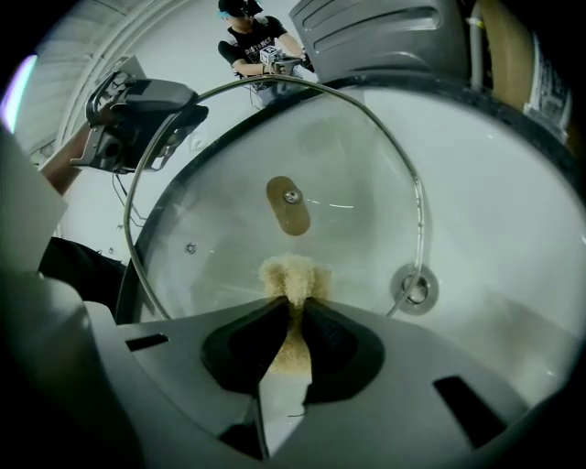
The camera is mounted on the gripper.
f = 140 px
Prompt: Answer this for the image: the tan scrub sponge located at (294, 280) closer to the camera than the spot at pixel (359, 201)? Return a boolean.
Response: true

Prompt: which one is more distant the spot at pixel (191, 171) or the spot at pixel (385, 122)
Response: the spot at pixel (191, 171)

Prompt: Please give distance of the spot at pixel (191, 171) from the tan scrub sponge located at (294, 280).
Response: 20.1 cm

